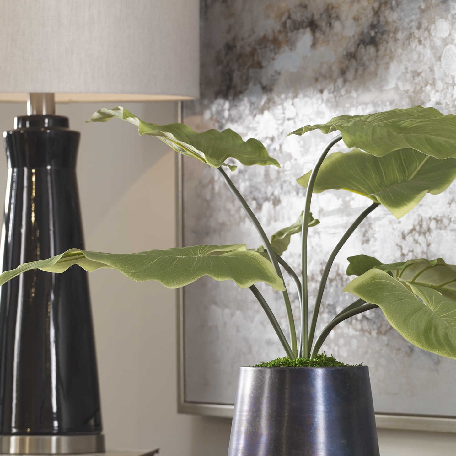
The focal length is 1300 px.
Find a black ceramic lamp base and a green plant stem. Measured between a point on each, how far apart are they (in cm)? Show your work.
Black ceramic lamp base: pixel (43, 304), depth ≈ 184.1 cm
Green plant stem: pixel (304, 249), depth ≈ 145.9 cm
Offset in the image plane ≈ 37.0 cm
Depth offset = 184.1 − 145.9 = 38.2 cm
Straight-line distance = √(offset in the image plane² + depth offset²) = √(37.0² + 38.2²) = 53.2 cm
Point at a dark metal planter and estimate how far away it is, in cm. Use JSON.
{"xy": [304, 455], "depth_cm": 136.3}
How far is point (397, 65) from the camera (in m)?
1.692
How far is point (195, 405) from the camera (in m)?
1.991
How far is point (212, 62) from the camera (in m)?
1.980
